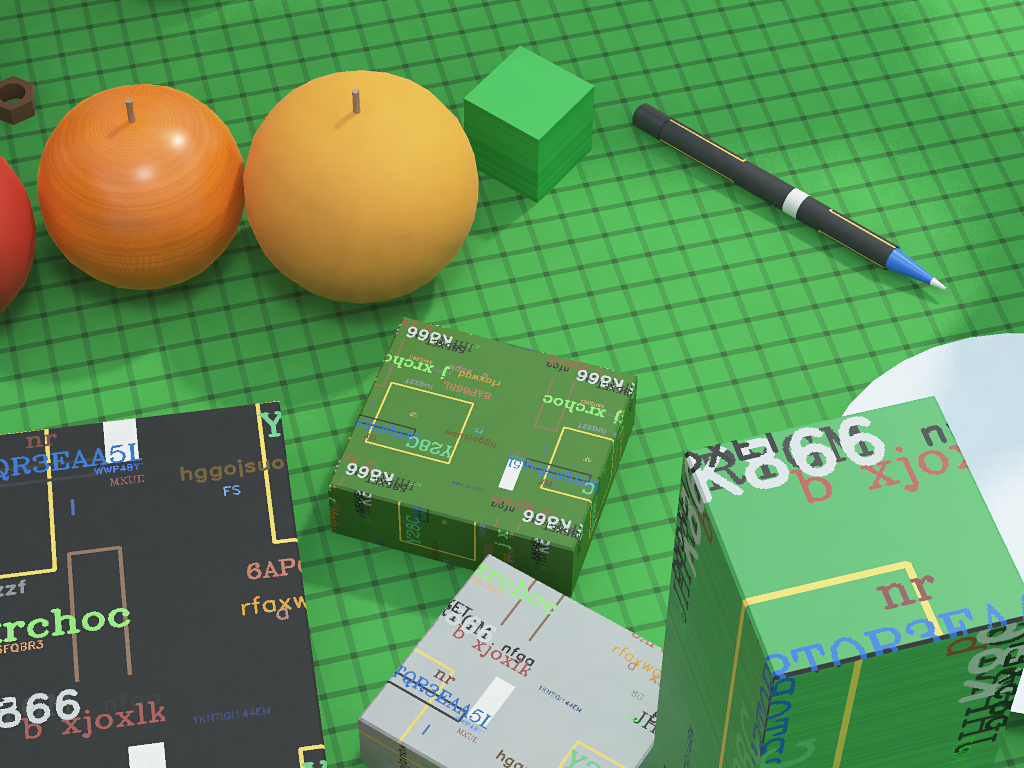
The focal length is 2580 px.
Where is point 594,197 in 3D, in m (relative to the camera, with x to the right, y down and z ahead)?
(0.031, -0.071, 0.975)

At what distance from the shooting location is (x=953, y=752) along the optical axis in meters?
0.675

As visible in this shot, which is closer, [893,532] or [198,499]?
[893,532]

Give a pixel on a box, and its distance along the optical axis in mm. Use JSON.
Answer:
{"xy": [517, 685], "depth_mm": 811}

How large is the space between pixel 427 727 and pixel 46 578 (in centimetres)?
13.8

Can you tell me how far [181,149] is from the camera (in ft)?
2.956

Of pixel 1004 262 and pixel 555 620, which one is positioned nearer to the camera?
pixel 555 620

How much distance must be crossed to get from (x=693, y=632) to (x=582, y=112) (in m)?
0.321

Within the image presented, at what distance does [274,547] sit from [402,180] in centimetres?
13.6

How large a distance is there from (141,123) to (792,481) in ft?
1.116

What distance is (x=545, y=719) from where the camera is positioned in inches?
31.62

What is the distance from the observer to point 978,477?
2.925 feet

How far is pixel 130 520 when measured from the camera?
0.853 m

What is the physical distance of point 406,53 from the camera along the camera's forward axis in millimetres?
1021

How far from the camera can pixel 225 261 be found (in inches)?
37.57

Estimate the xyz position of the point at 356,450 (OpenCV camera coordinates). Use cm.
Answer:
(-5.2, 2.2, 86.6)

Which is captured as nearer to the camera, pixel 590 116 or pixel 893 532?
pixel 893 532

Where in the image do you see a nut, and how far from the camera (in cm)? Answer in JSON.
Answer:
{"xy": [19, 107], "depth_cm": 99.1}

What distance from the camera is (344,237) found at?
889mm
